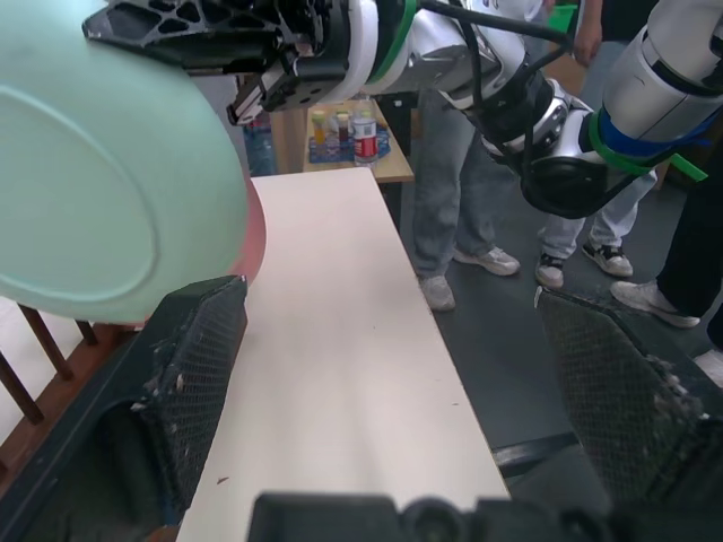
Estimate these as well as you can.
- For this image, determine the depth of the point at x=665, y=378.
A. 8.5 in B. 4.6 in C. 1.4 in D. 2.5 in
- D
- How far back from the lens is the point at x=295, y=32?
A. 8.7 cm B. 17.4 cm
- B
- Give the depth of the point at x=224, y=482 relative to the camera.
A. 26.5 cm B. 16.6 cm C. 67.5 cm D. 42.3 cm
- A
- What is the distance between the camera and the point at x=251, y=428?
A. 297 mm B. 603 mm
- A
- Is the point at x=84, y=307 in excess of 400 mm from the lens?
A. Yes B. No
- B
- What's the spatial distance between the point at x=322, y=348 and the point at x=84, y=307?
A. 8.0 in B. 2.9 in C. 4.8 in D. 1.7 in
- A
